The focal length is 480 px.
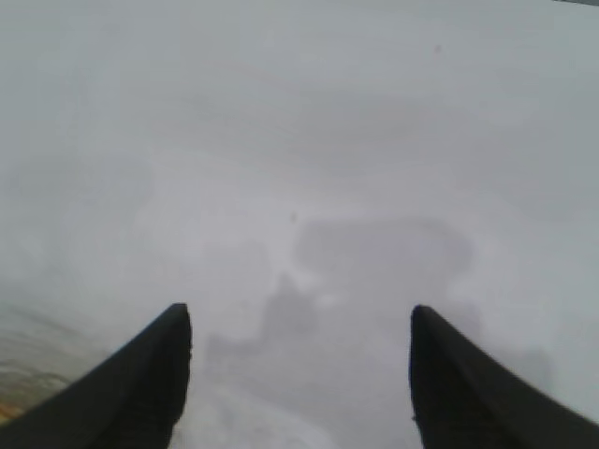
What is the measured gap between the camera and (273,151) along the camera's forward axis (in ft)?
0.929

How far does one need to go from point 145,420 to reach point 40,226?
0.243 m

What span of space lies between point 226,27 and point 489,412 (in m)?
0.287

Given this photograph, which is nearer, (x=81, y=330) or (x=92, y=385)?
(x=92, y=385)

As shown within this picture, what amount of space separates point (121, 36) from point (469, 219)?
0.247 metres

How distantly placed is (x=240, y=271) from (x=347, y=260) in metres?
0.061

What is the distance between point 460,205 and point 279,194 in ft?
0.330

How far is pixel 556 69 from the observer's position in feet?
0.881

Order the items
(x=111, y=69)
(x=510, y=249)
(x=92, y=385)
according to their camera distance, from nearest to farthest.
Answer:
1. (x=92, y=385)
2. (x=510, y=249)
3. (x=111, y=69)

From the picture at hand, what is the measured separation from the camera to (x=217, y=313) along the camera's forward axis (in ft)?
0.869

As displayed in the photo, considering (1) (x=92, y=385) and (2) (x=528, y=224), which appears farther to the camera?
(2) (x=528, y=224)

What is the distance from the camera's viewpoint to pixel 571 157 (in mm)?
256

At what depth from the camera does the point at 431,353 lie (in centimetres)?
10.4

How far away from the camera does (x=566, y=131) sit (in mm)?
260

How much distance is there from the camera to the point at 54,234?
0.955 feet

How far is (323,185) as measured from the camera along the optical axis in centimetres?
27.4

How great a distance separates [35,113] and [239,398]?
0.727 feet

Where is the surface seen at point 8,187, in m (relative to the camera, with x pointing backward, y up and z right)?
(-0.302, 0.017, -0.183)

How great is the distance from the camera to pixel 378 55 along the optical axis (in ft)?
0.944

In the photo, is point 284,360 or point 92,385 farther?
point 284,360

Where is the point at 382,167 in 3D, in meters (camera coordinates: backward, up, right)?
(-0.271, 0.026, 0.045)

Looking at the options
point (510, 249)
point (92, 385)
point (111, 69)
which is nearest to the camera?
point (92, 385)

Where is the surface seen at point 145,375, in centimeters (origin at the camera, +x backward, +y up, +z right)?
(-8.9, -3.0, -2.9)
